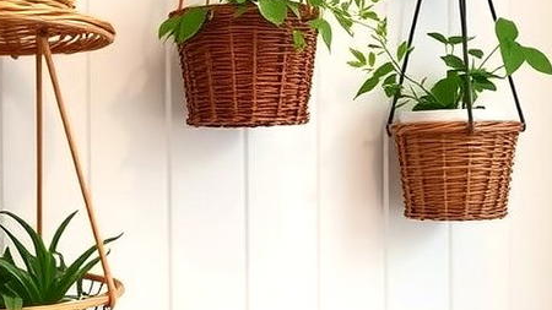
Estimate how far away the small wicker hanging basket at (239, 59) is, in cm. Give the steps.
Endpoints: (179, 65), (314, 65)
True span ≈ 16.5 cm
Span in the image = 314 - 179 = 135 px
Focal length ≈ 970 px
Distance = focal length * true span / span in the image = 970 * 16.5 / 135 = 118.6 cm
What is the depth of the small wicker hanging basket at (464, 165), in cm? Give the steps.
Endpoints: (391, 134), (521, 134)
True span ≈ 17.6 cm
Span in the image = 521 - 391 = 130 px
Distance = focal length * true span / span in the image = 970 * 17.6 / 130 = 131.3 cm
